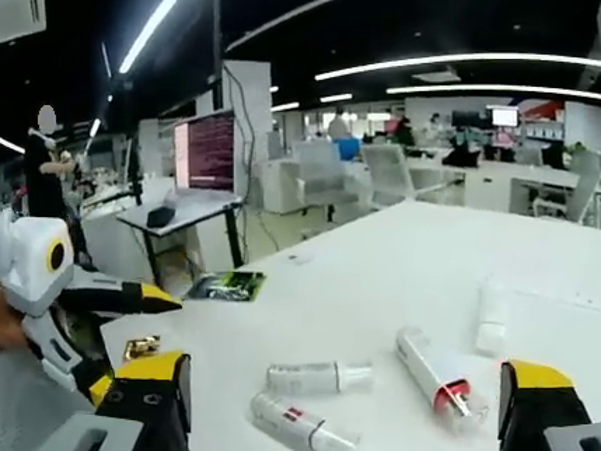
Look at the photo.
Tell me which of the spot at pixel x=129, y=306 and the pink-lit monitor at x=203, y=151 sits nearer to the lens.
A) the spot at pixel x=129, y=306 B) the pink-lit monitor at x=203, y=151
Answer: A
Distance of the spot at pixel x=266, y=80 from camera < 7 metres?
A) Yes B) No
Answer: A
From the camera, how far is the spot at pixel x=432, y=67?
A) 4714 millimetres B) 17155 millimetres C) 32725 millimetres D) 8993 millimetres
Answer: A
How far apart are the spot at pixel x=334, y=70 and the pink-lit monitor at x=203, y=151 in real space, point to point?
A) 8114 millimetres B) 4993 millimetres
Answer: B
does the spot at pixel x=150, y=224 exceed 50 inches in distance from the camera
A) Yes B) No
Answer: B
